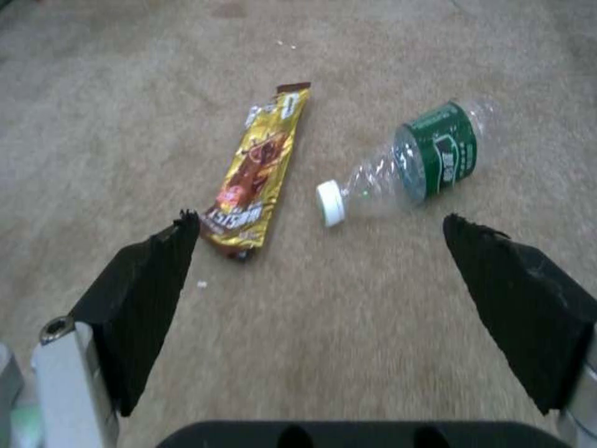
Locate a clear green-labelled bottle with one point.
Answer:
[429,156]

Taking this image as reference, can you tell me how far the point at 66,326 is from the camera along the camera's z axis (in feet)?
0.225

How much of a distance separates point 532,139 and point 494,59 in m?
0.137

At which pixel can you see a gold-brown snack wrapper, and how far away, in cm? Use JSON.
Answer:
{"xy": [259, 171], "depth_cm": 35.0}

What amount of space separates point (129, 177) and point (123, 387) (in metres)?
0.350

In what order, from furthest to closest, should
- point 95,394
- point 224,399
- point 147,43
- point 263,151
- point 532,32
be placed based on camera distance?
point 147,43, point 532,32, point 263,151, point 224,399, point 95,394

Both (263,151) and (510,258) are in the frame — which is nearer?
(510,258)

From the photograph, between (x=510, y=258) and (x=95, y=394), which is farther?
(x=510, y=258)

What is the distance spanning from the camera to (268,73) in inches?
18.33

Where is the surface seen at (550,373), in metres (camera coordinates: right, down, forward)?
(0.065, 0.029, 0.078)

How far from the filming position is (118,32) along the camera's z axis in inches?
23.35

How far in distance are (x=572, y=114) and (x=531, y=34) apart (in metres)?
0.153

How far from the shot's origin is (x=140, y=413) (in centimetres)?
23.3

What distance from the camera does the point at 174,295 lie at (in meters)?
0.105

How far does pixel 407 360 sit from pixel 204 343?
16.7cm

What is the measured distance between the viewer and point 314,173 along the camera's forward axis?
34.7cm

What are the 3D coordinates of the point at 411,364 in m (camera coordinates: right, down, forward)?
(0.087, 0.080, 0.233)

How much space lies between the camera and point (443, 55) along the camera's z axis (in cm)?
44.6

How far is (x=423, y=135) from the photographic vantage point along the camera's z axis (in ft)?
0.892
